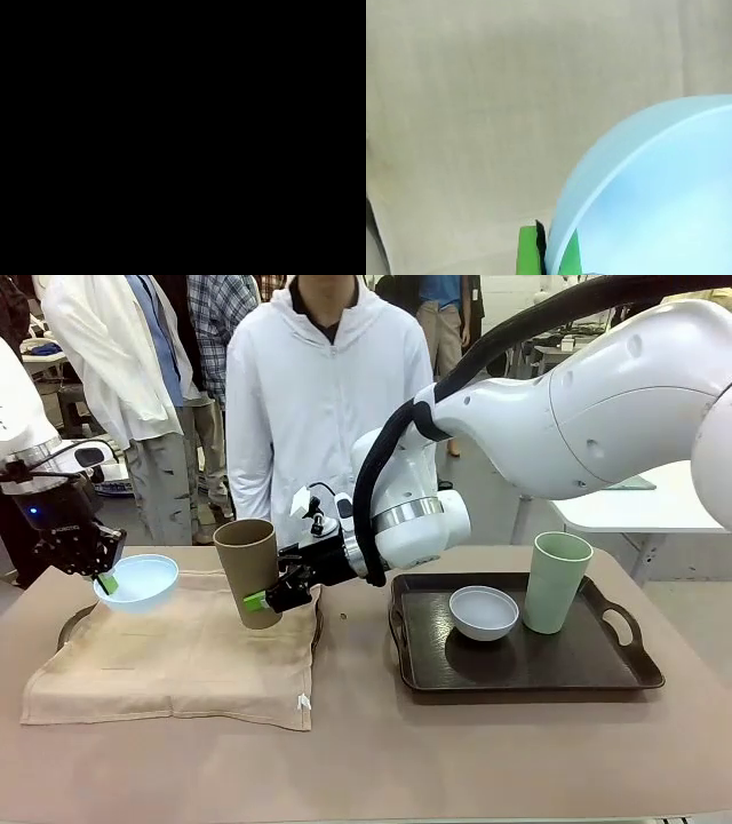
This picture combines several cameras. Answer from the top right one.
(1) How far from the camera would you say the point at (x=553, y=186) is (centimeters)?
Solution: about 28.2 centimetres
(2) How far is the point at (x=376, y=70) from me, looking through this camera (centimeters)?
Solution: about 22.8 centimetres
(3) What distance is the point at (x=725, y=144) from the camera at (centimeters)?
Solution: about 14.8 centimetres
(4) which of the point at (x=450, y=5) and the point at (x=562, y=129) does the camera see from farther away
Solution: the point at (x=562, y=129)
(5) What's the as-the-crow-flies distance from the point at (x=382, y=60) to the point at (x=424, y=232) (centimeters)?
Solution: about 10.9 centimetres
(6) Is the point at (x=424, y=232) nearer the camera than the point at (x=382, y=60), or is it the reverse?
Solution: the point at (x=382, y=60)
